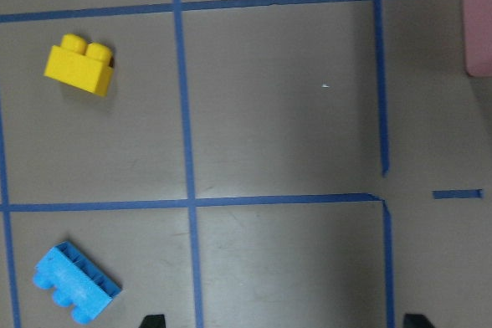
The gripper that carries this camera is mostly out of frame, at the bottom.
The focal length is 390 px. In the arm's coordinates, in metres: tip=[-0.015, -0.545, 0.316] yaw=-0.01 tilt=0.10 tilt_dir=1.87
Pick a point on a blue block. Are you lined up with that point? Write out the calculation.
Blue block: pixel (65, 269)
Going straight down, the gripper lands at: (277, 222)
Error right in the picture ≈ -0.256 m
Error up in the picture ≈ -0.050 m
Picture right, in the arm's axes = (cos(yaw), sin(yaw)) = (cos(-0.01), sin(-0.01)) = (1.000, -0.010)
Picture up, in the arm's axes = (-sin(yaw), cos(yaw)) = (0.010, 1.000)
Move = error right * picture right + error up * picture up = -0.256 * (1.000, -0.010) + (-0.050) * (0.010, 1.000) = (-0.257, -0.047) m
New position = tip + move = (-0.015, -0.545) + (-0.257, -0.047) = (-0.272, -0.592) m
Distance to move = sqrt((-0.257)^2 + (-0.047)^2) = 0.261 m
Lined up (within 0.02 m)? 0.261 >= 0.02, so no
